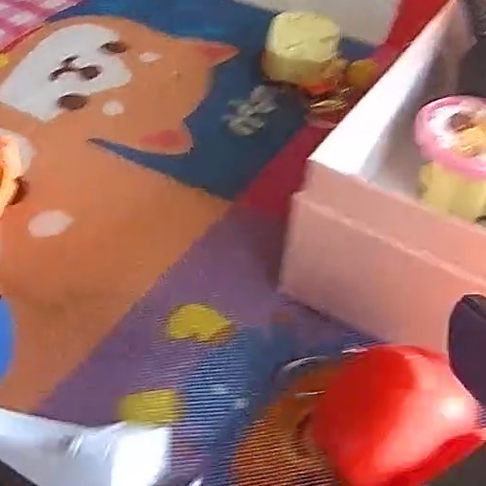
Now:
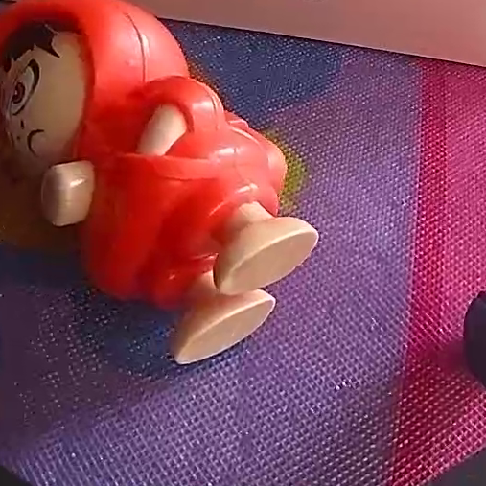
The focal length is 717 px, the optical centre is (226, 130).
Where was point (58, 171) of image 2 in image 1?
out of view
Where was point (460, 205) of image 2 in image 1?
out of view
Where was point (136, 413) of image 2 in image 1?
out of view
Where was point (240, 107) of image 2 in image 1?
out of view
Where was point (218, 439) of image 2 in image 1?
out of view
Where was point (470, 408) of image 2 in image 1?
out of view
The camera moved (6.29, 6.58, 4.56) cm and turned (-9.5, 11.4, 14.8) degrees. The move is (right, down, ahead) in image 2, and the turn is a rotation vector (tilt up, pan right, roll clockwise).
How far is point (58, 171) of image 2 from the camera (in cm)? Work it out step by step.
In image 1: out of view, so can't triangulate
Depth by eye ≈ 13.4 cm
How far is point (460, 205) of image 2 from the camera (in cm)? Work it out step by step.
In image 1: out of view, so can't triangulate
Depth by eye ≈ 17.7 cm
